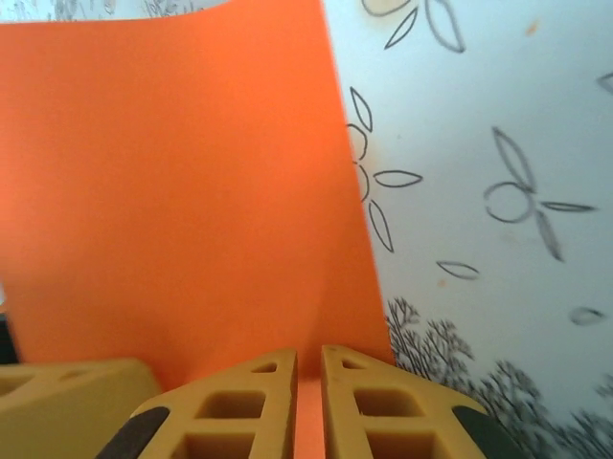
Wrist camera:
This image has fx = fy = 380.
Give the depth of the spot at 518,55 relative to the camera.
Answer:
5.2 cm
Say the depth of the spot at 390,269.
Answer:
7.8 cm
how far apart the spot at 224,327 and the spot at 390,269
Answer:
5.1 cm
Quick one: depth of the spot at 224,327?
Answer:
10.4 cm
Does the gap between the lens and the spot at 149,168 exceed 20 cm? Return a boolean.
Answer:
false
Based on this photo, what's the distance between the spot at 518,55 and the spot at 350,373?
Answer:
6.2 cm
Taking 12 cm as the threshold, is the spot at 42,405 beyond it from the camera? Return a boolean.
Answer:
false
